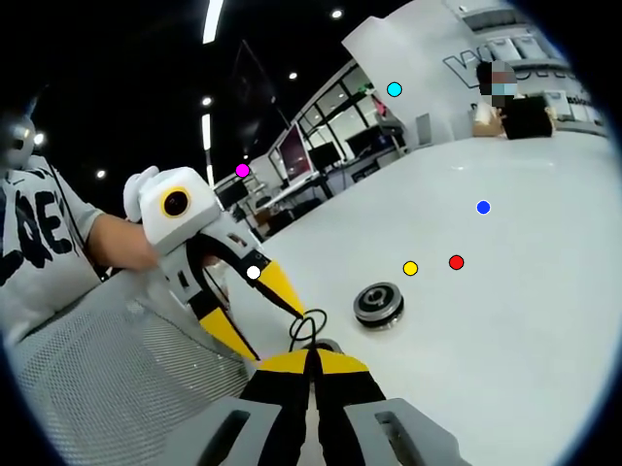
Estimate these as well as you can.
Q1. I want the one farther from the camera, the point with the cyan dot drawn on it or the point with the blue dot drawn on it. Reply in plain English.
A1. Out of the point with the cyan dot drawn on it and the point with the blue dot drawn on it, the one further from the camera is the point with the cyan dot drawn on it.

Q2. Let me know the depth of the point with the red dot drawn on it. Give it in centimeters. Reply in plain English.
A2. The distance between the lens and the point with the red dot drawn on it is 16.7 cm.

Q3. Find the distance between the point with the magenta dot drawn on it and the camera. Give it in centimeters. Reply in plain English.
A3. In this image, the depth of the point with the magenta dot drawn on it is roughly 428.6 cm.

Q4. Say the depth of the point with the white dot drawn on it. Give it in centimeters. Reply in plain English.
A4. Relative to the camera, the point with the white dot drawn on it sits at a depth of 15.6 cm.

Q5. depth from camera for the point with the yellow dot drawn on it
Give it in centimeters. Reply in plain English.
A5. The point with the yellow dot drawn on it has a depth from the camera of 20.0 cm.

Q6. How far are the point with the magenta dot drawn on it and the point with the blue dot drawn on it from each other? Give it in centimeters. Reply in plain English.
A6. The real-world distance between the point with the magenta dot drawn on it and the point with the blue dot drawn on it is approximately 479.0 cm.

